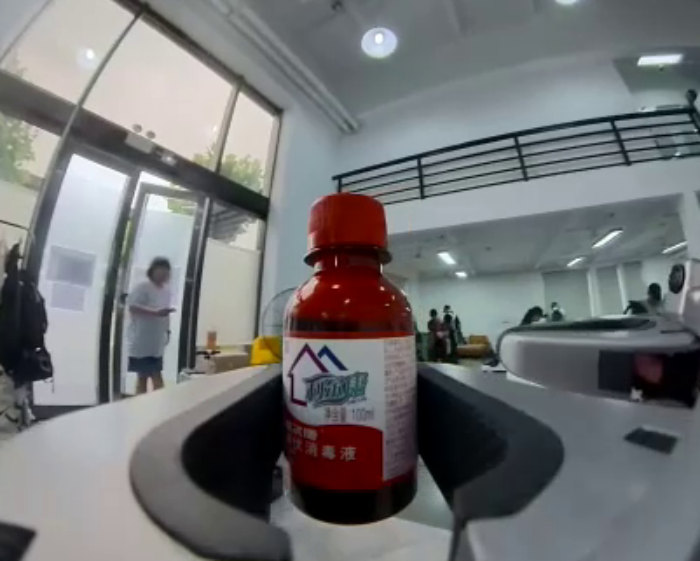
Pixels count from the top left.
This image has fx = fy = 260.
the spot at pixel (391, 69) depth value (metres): 4.00
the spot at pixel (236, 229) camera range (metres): 3.16
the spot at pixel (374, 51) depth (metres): 2.95
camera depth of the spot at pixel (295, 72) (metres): 3.19
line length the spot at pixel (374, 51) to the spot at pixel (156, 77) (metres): 2.97
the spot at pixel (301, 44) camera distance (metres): 3.41
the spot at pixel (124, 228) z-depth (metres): 1.98
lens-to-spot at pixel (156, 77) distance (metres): 1.97
